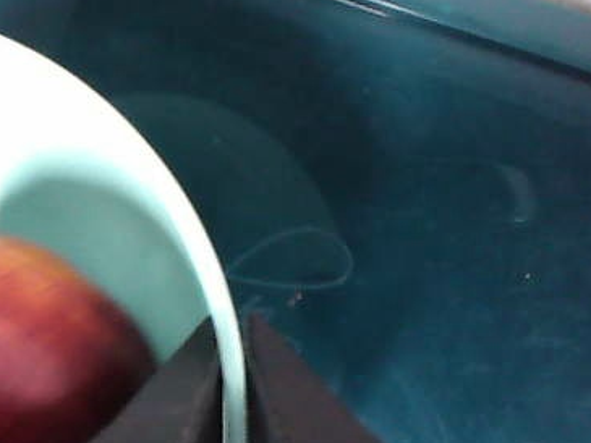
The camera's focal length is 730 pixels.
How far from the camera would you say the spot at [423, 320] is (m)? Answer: 0.145 meters
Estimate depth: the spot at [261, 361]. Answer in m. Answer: 0.104 meters
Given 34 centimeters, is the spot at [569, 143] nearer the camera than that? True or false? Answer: true
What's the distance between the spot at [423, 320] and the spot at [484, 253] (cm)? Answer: 1.7 centimeters
